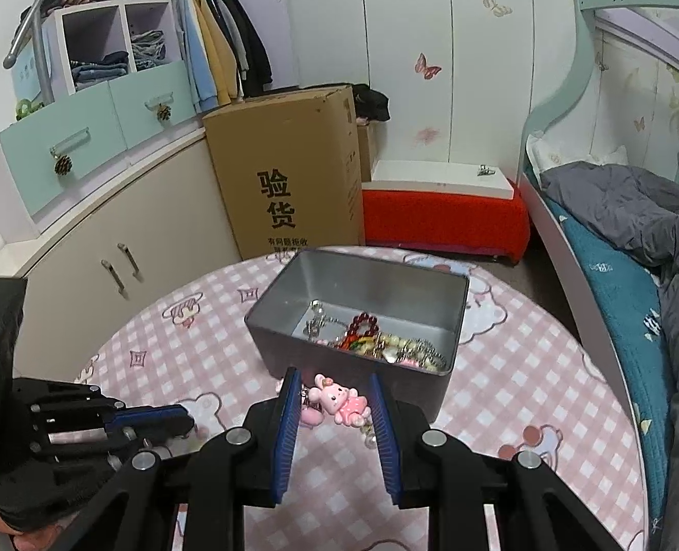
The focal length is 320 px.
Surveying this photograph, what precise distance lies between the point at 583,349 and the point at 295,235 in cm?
98.0

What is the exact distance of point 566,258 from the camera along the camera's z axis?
34.43 inches

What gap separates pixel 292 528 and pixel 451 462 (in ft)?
0.517

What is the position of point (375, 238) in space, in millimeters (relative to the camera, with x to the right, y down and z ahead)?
(165, -173, 1447)

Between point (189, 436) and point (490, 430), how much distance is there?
23.2 centimetres

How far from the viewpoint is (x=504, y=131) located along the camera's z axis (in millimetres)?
1291

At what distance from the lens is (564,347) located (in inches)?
9.19

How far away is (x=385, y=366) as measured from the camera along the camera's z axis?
0.178 meters

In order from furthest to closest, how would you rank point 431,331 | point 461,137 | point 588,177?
point 461,137 → point 588,177 → point 431,331

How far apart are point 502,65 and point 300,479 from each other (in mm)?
1637

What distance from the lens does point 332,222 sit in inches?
41.54

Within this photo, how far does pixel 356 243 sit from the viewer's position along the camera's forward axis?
3.957 feet

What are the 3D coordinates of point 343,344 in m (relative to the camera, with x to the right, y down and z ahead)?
(0.003, 0.057, 0.260)

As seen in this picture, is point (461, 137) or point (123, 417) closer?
point (123, 417)

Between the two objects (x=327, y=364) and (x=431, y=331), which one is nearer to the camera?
(x=327, y=364)

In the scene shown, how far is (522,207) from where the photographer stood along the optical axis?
1187 millimetres

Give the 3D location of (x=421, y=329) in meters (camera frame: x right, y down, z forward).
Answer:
(0.073, 0.047, 0.273)

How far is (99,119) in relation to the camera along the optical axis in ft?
1.982

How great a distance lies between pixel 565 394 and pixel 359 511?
18.8 cm

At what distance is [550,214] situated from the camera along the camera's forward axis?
3.323 ft

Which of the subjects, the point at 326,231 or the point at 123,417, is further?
the point at 326,231

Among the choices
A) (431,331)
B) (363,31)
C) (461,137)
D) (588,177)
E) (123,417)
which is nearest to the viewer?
(123,417)

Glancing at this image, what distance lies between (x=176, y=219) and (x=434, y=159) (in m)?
1.228
